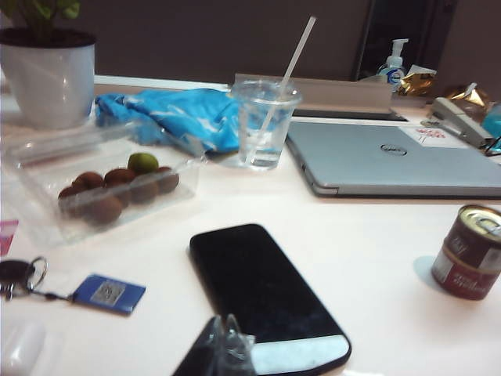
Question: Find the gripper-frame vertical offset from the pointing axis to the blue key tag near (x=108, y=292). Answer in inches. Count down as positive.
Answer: 5.3

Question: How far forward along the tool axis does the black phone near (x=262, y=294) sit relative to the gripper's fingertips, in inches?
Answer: 6.0

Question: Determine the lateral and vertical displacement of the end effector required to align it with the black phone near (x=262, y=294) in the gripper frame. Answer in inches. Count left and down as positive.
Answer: -0.5, 5.6

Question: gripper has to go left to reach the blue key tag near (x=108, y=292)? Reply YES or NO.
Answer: YES

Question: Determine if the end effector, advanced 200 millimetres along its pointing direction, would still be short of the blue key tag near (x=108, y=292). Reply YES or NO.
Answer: NO

